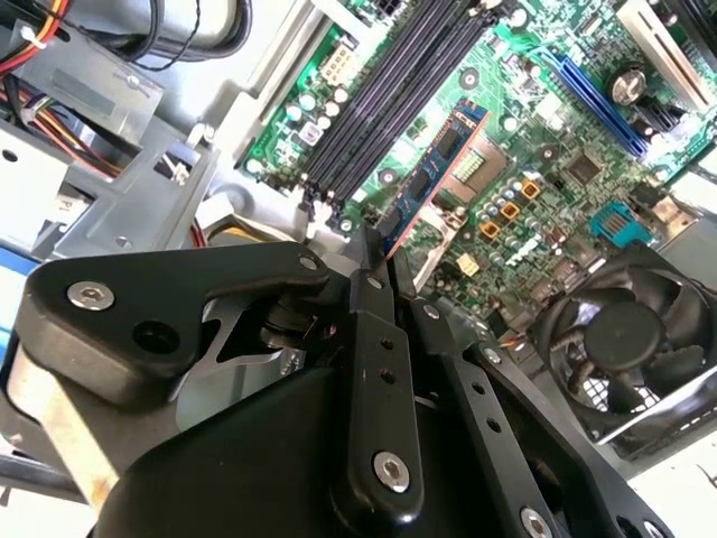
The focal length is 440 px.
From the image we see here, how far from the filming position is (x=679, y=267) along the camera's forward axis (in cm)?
27.3

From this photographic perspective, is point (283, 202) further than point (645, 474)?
Yes

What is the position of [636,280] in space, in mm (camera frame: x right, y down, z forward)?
(165, 7, 259)

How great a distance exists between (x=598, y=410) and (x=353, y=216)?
0.611 ft

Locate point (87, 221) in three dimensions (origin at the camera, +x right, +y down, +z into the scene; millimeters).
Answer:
(-98, -17, 160)

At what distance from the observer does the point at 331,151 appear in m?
0.27

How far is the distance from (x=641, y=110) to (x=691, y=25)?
1.88 inches

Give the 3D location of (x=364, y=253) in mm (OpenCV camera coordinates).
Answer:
(2, -4, 135)

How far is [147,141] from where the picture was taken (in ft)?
0.76

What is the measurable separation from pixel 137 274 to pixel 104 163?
215 millimetres

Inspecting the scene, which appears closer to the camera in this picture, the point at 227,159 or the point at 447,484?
the point at 447,484

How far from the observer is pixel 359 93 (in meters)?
0.25

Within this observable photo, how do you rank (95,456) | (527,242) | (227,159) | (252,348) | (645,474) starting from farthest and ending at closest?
1. (527,242)
2. (227,159)
3. (645,474)
4. (252,348)
5. (95,456)

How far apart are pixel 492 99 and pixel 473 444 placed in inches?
9.47

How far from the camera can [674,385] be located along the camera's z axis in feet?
0.71

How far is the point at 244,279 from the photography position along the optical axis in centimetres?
9.2

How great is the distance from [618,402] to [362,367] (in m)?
0.21

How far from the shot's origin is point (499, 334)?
343 millimetres

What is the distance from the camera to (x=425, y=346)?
105 mm

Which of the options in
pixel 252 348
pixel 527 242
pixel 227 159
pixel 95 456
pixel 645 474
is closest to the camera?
pixel 95 456

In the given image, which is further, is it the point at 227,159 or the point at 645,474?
the point at 227,159

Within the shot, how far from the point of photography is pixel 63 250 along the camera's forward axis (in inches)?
5.63

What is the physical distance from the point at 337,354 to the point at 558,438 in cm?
5.0
